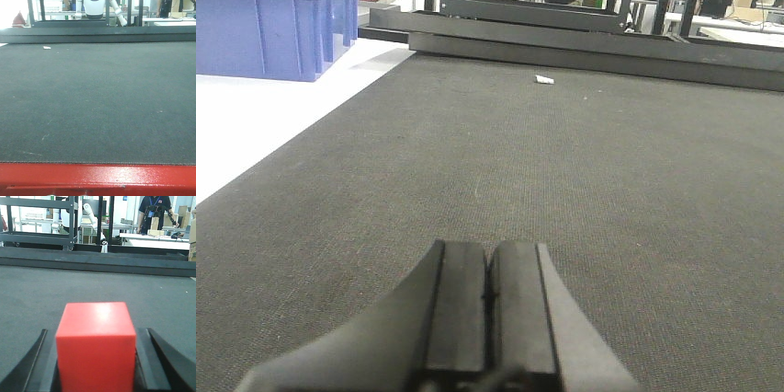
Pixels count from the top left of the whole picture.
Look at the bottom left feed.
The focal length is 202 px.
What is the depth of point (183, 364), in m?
0.082
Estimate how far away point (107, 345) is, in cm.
8.3
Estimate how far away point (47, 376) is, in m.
0.073
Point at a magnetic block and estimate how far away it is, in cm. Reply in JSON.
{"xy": [95, 346], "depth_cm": 8.3}
